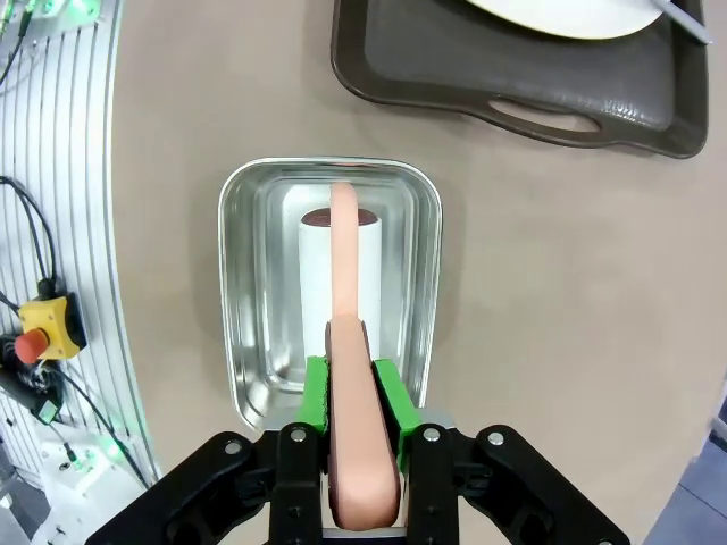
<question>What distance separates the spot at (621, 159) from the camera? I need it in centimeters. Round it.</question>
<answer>It's 26 cm away.</answer>
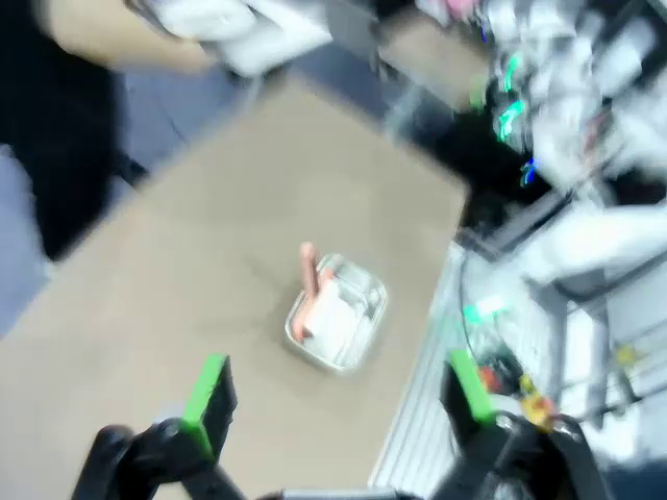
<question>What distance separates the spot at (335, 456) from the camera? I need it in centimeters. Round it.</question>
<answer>It's 53 cm away.</answer>
